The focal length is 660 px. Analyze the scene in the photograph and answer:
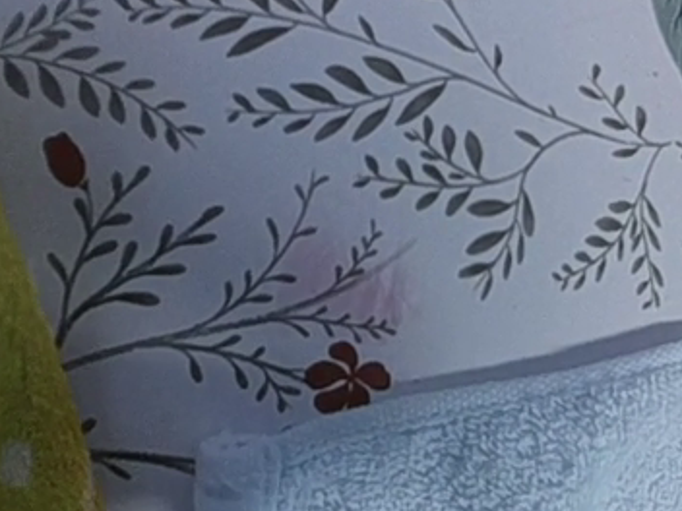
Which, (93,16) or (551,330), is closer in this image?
(93,16)

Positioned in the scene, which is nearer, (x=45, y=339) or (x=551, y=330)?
(x=45, y=339)

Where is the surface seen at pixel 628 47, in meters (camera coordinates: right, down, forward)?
(0.063, -0.047, 0.131)

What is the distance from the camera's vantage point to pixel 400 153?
121mm

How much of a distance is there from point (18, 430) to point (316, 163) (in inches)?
2.65

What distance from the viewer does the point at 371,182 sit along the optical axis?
120 millimetres

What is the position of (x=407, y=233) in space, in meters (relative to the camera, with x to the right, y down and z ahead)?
(0.012, -0.004, 0.121)

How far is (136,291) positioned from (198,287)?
1.1 centimetres

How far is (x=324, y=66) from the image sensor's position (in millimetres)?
117

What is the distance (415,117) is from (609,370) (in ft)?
0.221

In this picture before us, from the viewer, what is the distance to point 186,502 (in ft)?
0.373

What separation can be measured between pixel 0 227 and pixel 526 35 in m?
0.103

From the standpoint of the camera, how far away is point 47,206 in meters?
0.107

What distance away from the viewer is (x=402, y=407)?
122mm

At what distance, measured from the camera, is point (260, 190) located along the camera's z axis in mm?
115

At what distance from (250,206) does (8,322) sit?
48mm

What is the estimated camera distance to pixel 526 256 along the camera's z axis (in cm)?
12.6

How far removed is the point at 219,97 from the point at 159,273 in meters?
0.032

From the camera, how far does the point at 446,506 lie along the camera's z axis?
0.124m

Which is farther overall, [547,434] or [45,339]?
[547,434]

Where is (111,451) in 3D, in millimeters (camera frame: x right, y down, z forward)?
(-42, 35, 110)
